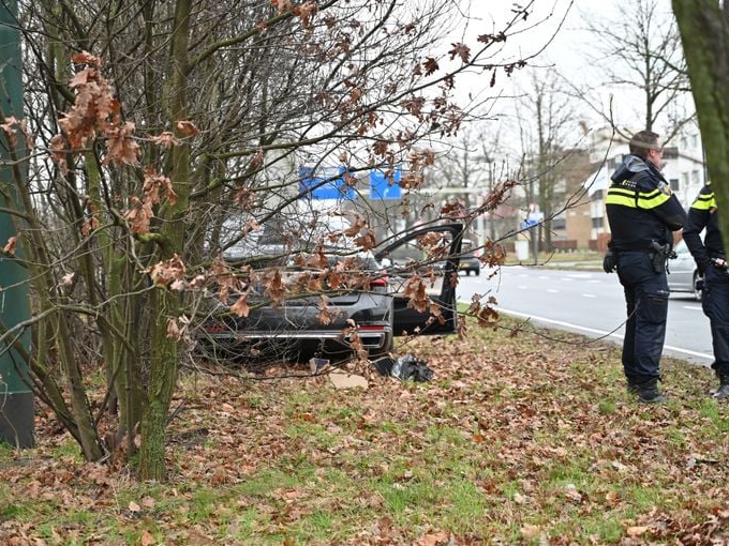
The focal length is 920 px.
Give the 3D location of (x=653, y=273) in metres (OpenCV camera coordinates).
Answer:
(2.31, 0.00, 7.42)

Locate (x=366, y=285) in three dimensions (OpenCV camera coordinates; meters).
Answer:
(0.01, 0.07, 4.97)

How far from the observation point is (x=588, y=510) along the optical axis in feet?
15.8

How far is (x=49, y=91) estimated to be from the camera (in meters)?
5.95

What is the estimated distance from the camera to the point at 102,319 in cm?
540

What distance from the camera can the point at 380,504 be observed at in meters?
5.08

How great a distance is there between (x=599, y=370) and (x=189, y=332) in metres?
5.56

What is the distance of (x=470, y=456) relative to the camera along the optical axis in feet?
20.0

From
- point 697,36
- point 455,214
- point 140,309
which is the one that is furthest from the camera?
point 140,309

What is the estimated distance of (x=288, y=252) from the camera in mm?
5649

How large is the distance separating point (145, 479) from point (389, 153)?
260 centimetres

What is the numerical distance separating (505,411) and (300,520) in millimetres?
3140

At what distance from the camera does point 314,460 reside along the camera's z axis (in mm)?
6187

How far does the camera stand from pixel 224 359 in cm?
700

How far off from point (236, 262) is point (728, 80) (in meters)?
3.76

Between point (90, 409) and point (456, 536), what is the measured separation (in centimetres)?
282

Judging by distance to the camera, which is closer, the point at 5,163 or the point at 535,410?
the point at 5,163

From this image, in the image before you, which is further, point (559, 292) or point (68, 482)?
point (559, 292)

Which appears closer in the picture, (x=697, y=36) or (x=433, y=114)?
(x=697, y=36)

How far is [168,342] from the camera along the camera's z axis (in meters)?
5.39

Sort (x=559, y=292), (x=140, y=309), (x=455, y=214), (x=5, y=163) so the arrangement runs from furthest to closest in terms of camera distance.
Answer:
(x=559, y=292)
(x=140, y=309)
(x=455, y=214)
(x=5, y=163)

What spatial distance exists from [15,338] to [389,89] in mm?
3084

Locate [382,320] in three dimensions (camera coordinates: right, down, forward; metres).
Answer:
(0.19, 0.52, 10.06)
